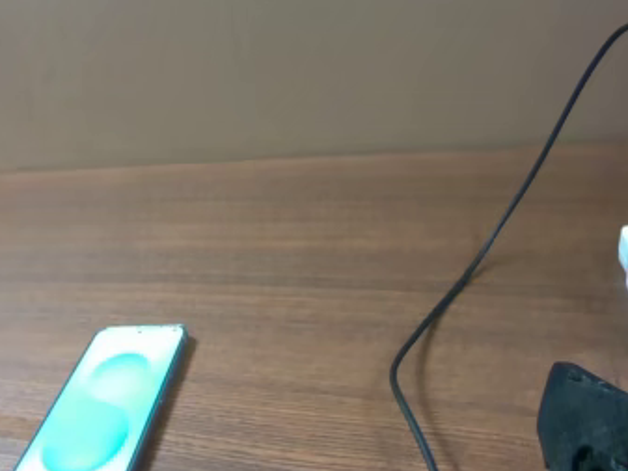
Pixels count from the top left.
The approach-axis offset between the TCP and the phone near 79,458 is 15.6 centimeters.
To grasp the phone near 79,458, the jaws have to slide left.
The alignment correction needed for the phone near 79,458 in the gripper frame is 9.2 centimeters to the left and 20.4 centimeters down.
